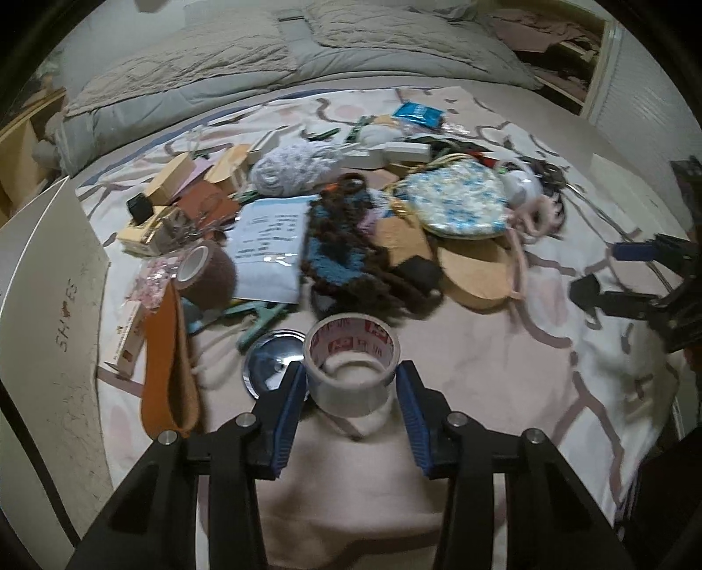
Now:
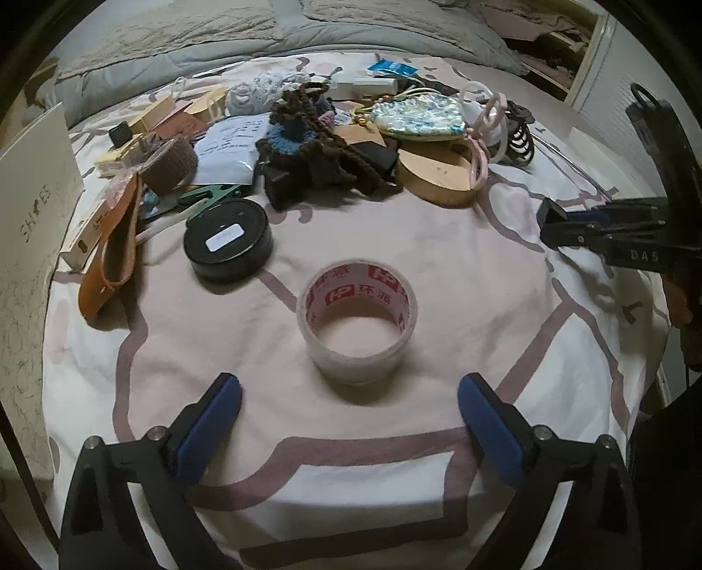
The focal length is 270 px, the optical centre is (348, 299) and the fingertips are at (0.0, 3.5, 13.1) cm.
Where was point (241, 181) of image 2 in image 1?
[286, 299]
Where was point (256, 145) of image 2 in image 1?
[300, 265]
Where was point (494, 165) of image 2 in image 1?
[529, 246]
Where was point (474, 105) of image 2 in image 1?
[511, 177]
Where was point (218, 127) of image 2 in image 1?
[249, 215]
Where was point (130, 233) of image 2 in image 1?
[184, 367]
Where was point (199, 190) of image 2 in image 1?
[244, 306]
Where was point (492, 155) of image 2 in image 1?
[528, 235]
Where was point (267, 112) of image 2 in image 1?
[299, 198]
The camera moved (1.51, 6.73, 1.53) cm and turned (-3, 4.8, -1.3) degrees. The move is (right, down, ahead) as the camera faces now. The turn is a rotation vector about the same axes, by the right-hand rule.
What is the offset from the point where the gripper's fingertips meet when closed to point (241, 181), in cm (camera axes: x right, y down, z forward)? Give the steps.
In image 1: (286, 299)
Lens distortion: too large to triangulate
Depth ~ 15.4 cm
Right of the camera ~ -7.0 cm
Down from the camera ~ -7.7 cm
From the fingertips = (right, down, depth) - fingertips = (-7.0, -7.7, 15.4) - (0.0, 3.5, 13.1) = (-7.0, -11.2, 2.3) cm
Between the fingers? no
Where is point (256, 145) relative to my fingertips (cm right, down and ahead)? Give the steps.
In image 1: (300, 265)
Lens distortion: too large to triangulate
Depth ~ 14.0 cm
Right of the camera ~ -5.7 cm
Down from the camera ~ -9.5 cm
From the fingertips = (right, down, depth) - fingertips = (-5.7, -9.5, 14.0) - (0.0, 3.5, 13.1) = (-5.7, -13.0, 0.9) cm
Between the fingers? no
